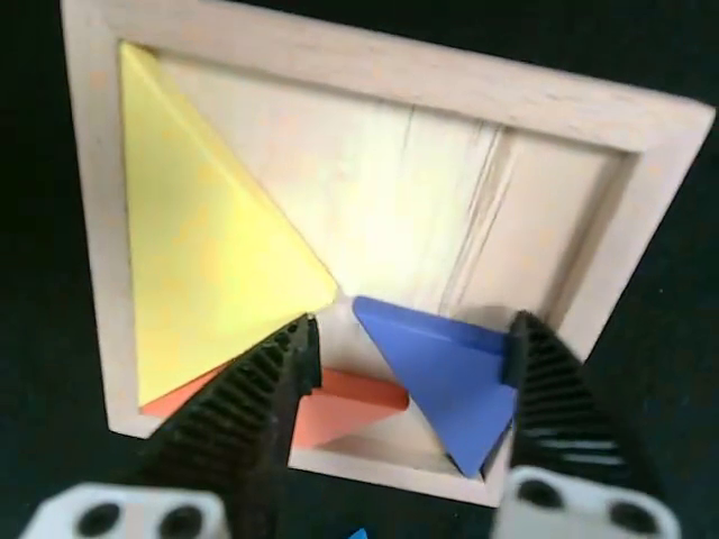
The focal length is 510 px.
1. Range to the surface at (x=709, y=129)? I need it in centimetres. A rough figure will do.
11 centimetres
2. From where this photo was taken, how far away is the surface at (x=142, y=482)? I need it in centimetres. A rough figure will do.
8 centimetres
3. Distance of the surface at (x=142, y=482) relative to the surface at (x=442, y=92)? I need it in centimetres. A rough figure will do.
9 centimetres
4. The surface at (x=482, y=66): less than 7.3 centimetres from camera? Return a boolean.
false
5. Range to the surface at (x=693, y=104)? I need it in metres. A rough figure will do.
0.11 metres
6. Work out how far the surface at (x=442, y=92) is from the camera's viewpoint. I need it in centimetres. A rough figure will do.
11 centimetres
